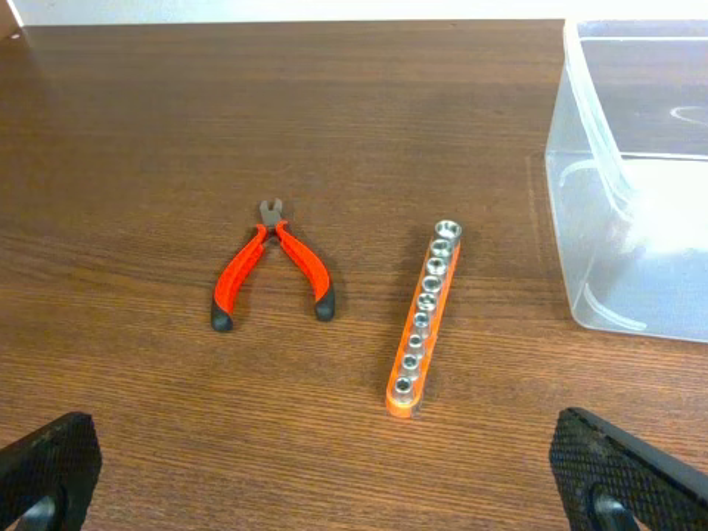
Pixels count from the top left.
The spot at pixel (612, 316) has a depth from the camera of 0.251 meters.
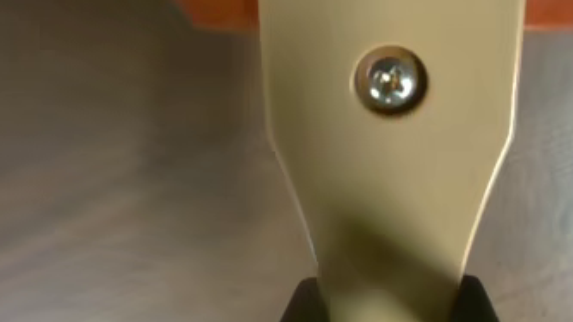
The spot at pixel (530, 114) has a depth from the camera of 0.150 meters.
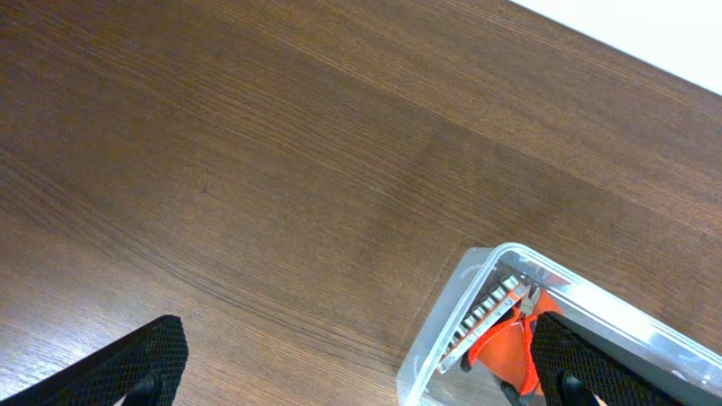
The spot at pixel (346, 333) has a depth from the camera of 0.378 meters.
